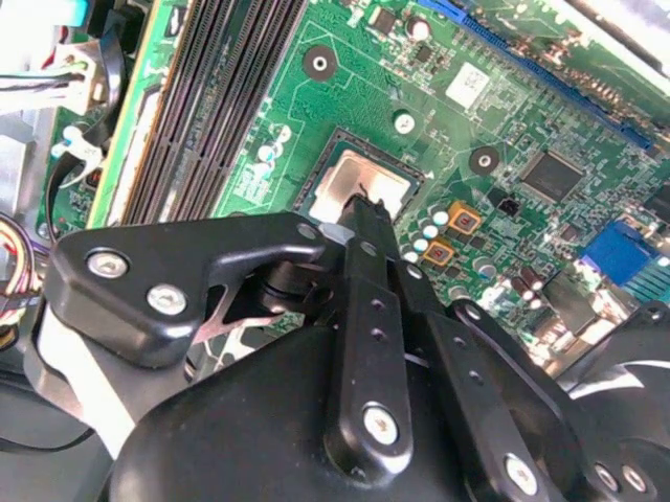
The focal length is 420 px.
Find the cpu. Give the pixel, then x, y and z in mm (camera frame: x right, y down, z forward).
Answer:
(351,181), at (7, -27, 167)

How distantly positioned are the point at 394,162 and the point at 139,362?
4.95 inches

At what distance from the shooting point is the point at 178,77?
0.479 ft

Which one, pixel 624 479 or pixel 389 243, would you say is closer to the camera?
pixel 624 479

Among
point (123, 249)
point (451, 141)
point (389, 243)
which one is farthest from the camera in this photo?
point (451, 141)

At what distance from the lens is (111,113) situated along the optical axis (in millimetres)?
126

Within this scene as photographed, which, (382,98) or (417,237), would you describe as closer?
(382,98)

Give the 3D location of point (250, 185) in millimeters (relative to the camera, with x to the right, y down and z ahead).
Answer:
(-35, -27, 174)

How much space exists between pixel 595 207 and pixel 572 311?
46mm

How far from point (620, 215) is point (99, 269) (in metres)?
0.199

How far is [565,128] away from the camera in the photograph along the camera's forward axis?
0.529ft

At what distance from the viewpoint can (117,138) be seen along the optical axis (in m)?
0.126

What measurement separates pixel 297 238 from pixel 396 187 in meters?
0.073

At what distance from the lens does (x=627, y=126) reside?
0.469 feet

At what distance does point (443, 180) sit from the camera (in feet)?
0.567

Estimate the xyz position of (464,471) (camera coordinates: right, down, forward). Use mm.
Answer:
(22, 37, 69)

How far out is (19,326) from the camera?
0.741ft

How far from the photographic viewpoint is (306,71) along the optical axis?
0.493 ft
